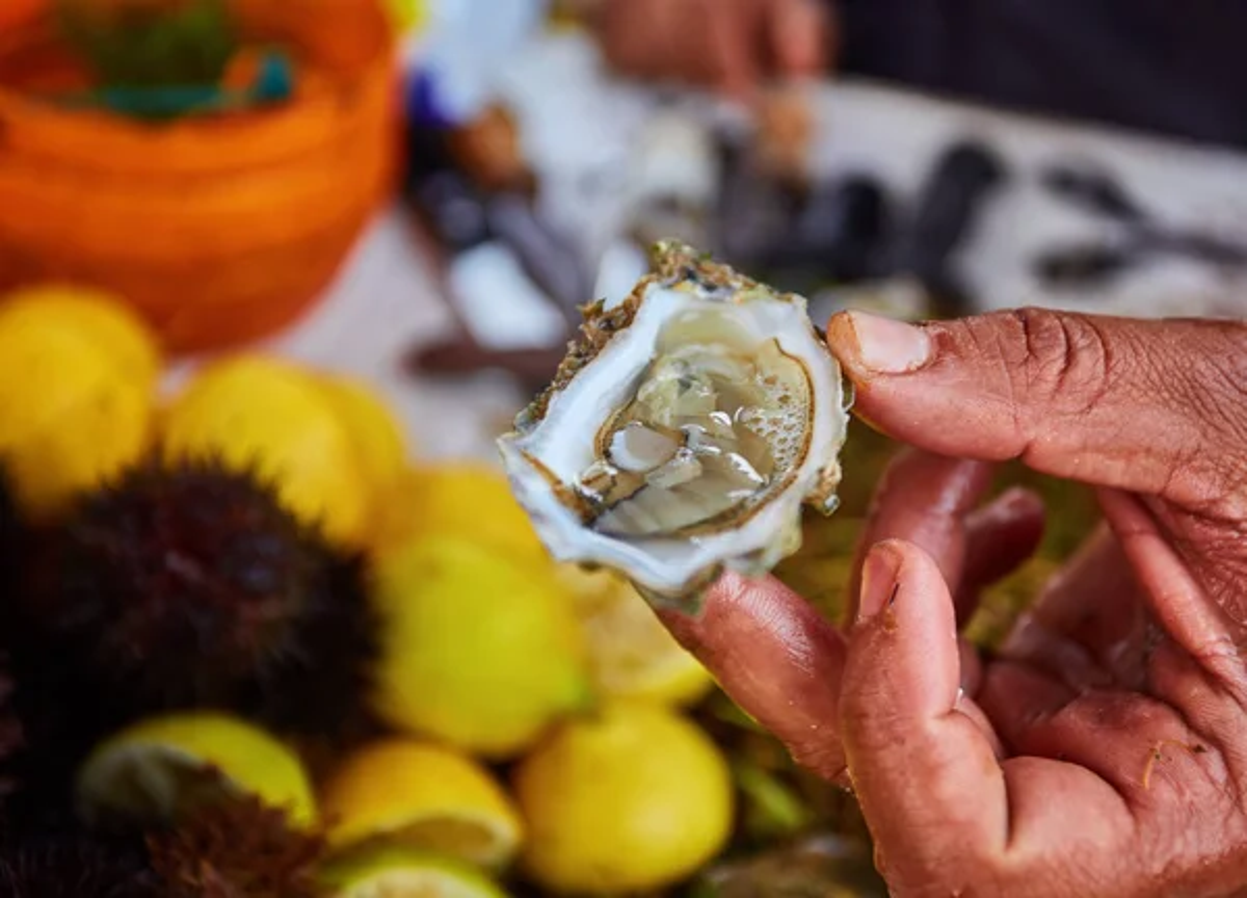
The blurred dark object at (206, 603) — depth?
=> 0.497 m.
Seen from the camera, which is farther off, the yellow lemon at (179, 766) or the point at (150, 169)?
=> The point at (150, 169).
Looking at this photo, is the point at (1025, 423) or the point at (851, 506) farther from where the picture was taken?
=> The point at (851, 506).
